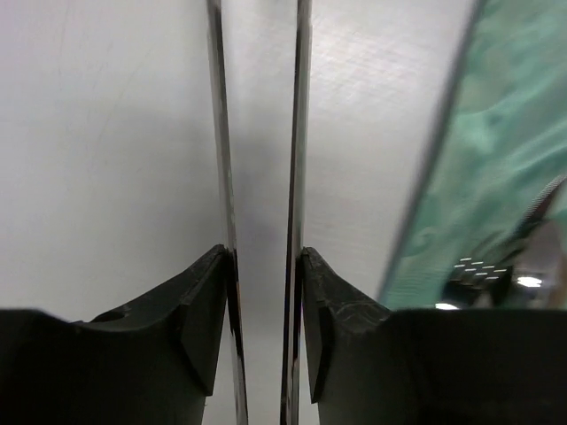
[request] Check: the spot at (431, 199) nearer than 100 millimetres to camera?
[reply] no
[request] If I'm looking through this camera, how far away is the spot at (100, 111) (mm)?
[reply] 182 millimetres
[request] Which is more close to camera, the spot at (314, 275) or the spot at (273, 318)?
[reply] the spot at (314, 275)
[request] Is it more than 300 millimetres from the camera to the placemat at (496, 159)?
[reply] no
[request] Let me know the depth of the spot at (61, 185). In mm, please.
[reply] 193 millimetres
[request] Would you say the spot at (77, 167) sits under 90 millimetres away from the camera?
[reply] no
[request] Quick one: depth of the spot at (70, 271) (mm)?
[reply] 209 millimetres
[request] Give the 3D distance separating the spot at (70, 271) and the placemat at (496, 159). In mm, please.
[reply] 253 millimetres
